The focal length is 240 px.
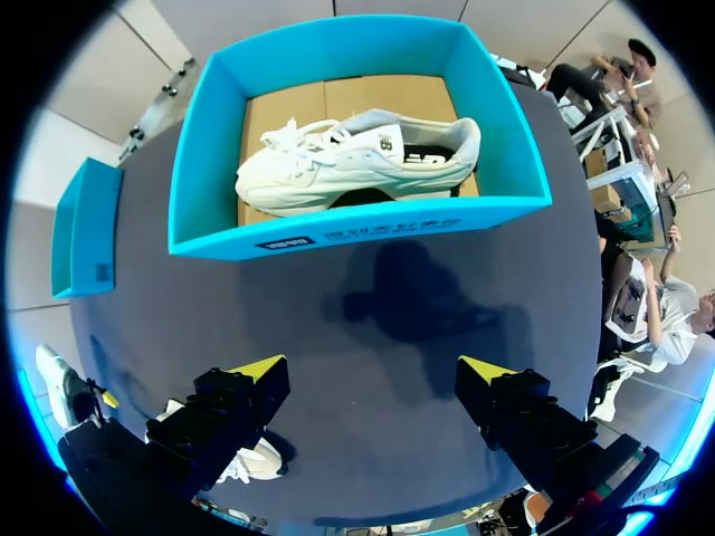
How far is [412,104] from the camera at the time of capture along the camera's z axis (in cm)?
30.0

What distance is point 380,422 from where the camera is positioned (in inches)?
12.12

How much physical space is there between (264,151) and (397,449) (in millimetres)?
477

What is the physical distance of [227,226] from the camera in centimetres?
26.8

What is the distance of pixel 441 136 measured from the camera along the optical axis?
0.756 ft

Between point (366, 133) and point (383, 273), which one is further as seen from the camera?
point (383, 273)

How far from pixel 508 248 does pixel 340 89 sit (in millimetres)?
369

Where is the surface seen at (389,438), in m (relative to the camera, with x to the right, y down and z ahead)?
(0.026, 0.261, 0.309)

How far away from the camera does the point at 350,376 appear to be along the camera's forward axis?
1.004 feet

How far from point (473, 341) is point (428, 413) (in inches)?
5.20

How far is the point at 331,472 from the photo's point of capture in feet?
1.007

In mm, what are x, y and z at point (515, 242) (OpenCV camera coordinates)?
(219, -49, 311)

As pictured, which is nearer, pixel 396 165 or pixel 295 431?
pixel 396 165

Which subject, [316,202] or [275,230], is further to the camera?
[316,202]

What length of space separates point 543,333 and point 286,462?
0.509m

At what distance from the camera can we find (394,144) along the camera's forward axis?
20.2 centimetres

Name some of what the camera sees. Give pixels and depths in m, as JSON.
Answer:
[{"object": "white shoe", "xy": [358, 158], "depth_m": 0.192}]

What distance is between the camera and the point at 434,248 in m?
0.307
